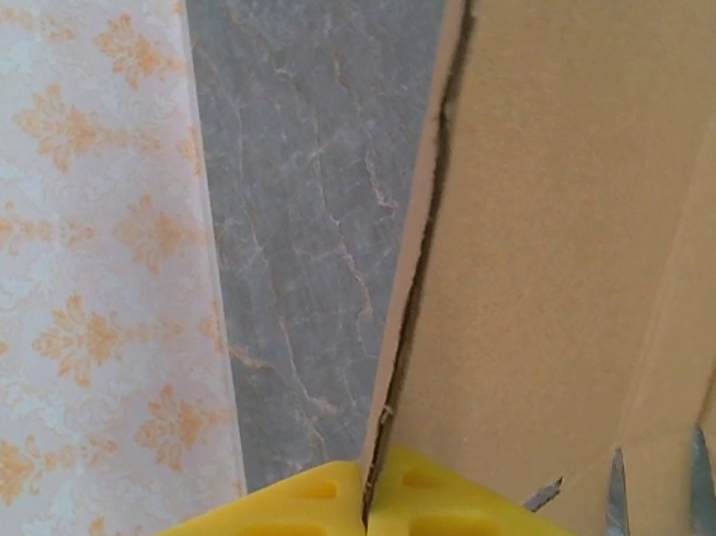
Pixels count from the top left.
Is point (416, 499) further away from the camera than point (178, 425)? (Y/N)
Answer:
N
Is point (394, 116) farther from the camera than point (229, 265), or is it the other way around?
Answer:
Point (229, 265) is the farther one.
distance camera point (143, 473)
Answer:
The camera is 40 cm from point (143, 473).
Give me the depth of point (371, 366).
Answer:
Point (371, 366) sits about 37 cm away.
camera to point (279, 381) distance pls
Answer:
Approximately 41 cm.
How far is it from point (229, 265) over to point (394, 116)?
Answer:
roughly 17 cm
